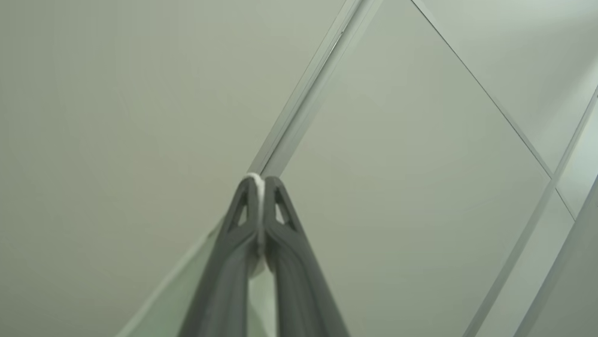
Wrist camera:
How far off is the surface at (127, 72) from the surface at (38, 286)? -> Around 0.379 m, point to point.
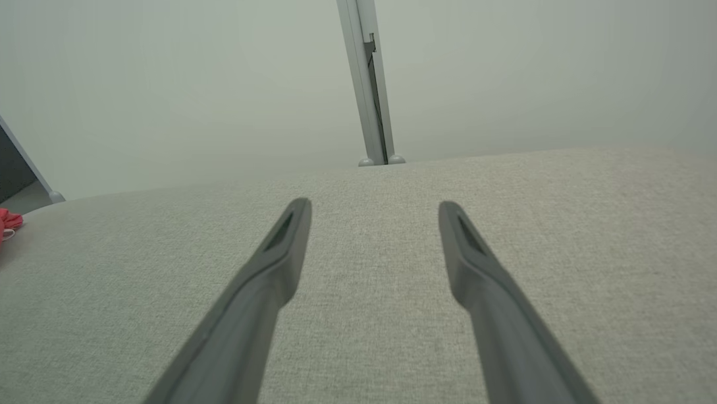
How far off is the surface at (197, 127) from the surface at (275, 37)? -> Around 0.302 m, point to point.
